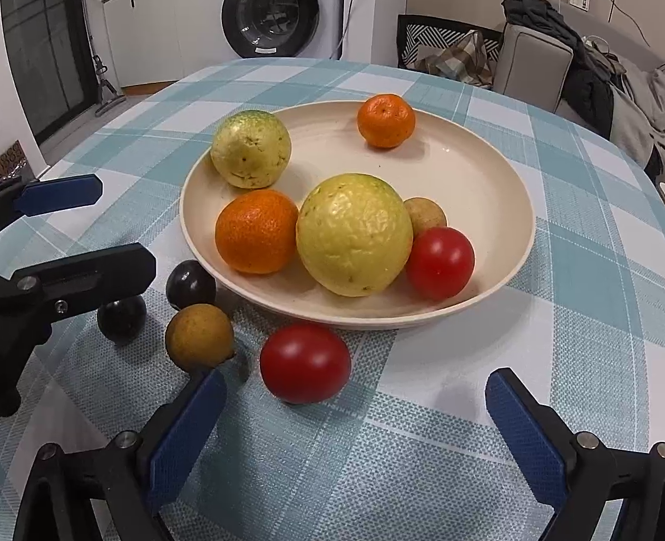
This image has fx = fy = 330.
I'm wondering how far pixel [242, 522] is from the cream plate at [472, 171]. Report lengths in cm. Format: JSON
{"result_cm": 24.4}
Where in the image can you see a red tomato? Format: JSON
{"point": [305, 364]}
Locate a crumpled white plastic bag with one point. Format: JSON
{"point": null}
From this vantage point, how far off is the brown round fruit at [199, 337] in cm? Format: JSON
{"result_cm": 10.9}
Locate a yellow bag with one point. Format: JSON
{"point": null}
